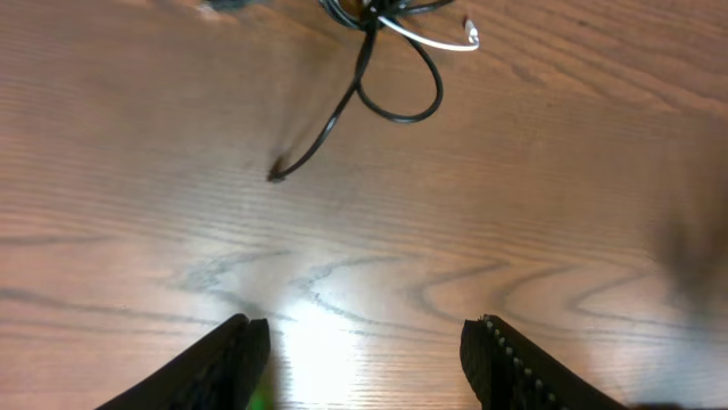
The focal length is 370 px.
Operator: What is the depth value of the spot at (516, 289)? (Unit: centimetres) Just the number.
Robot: 40.0
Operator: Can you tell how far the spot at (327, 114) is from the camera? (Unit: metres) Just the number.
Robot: 0.316
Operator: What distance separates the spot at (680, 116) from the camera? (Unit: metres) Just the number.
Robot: 0.390
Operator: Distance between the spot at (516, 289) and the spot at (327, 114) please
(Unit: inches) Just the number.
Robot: 10.8
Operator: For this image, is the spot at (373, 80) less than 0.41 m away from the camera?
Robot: yes
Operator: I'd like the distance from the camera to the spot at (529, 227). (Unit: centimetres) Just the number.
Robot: 38.5
